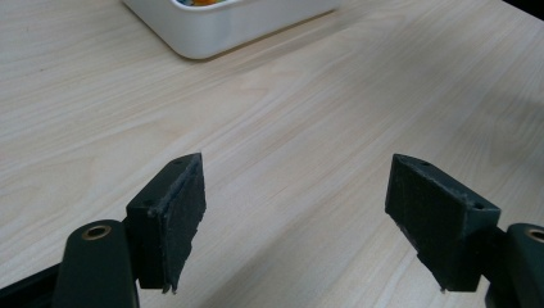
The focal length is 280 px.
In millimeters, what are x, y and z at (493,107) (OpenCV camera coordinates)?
(215, -45, 266)

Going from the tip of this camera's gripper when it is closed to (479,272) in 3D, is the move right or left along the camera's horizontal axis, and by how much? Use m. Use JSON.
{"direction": "right", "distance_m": 0.041}

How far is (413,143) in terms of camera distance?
22.1 centimetres

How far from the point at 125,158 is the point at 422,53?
0.309 metres

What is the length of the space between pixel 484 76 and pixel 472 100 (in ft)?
0.178

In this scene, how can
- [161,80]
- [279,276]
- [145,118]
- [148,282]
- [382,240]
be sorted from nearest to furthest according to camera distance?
[148,282]
[279,276]
[382,240]
[145,118]
[161,80]

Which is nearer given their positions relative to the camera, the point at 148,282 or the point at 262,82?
the point at 148,282

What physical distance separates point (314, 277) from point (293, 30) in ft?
0.772

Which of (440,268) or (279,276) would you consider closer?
(440,268)

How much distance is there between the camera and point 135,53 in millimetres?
226

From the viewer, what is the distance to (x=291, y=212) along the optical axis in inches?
6.67

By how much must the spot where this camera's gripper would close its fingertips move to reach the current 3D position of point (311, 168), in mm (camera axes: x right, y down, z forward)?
(17, 4, 78)

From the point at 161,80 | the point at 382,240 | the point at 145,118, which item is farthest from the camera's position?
the point at 161,80

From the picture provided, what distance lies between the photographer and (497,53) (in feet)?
1.081

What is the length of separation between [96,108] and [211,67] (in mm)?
91

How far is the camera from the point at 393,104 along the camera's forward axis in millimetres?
244

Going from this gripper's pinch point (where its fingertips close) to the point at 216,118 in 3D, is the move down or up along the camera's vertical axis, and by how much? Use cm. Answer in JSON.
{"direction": "up", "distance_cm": 3.2}

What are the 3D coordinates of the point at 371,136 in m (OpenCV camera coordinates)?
(0.079, -0.013, 0.217)

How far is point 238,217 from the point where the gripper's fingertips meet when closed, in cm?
6.6

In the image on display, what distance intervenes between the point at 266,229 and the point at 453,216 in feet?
0.354

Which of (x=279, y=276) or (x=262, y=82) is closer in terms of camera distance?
(x=279, y=276)

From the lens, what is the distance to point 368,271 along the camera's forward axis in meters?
0.157

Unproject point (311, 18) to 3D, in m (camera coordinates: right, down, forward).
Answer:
(0.044, -0.148, 0.303)

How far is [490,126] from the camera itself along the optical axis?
248 mm

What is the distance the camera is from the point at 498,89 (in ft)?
0.938

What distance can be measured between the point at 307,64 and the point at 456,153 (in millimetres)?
145

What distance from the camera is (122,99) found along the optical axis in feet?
0.648
